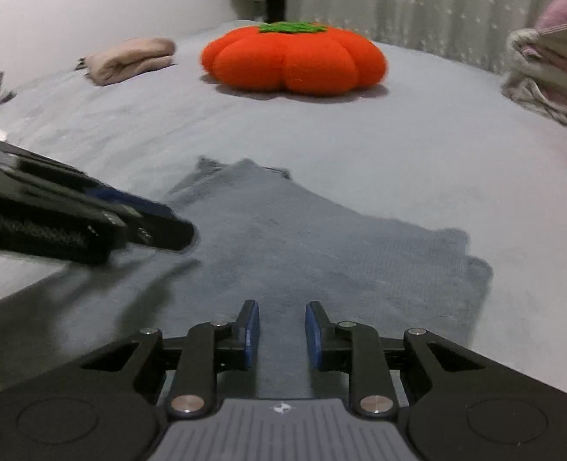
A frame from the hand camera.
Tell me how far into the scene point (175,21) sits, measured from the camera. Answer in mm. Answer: 1846 mm.
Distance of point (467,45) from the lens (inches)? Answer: 68.1 in.
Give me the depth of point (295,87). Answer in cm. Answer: 50.3 cm.
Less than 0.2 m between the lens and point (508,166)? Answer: No.
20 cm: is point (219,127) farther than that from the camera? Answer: Yes.
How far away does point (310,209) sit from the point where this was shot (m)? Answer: 0.251 m.
